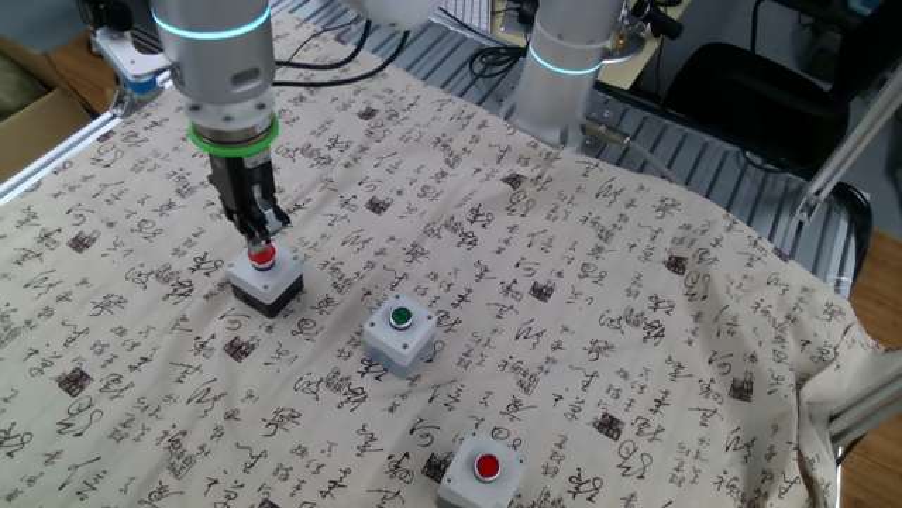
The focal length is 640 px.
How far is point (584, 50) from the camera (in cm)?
98.6
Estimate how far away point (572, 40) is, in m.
0.973
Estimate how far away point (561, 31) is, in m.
0.970
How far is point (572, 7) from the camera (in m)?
0.937
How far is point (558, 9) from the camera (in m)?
0.952
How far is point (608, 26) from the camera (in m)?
0.966
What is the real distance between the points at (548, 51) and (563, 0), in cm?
8.5
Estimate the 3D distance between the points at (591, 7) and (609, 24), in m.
0.052
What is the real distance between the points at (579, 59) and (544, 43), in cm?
6.1
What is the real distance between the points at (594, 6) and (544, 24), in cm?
8.6
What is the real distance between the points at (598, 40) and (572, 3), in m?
0.076
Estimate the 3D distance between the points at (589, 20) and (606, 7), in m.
0.029
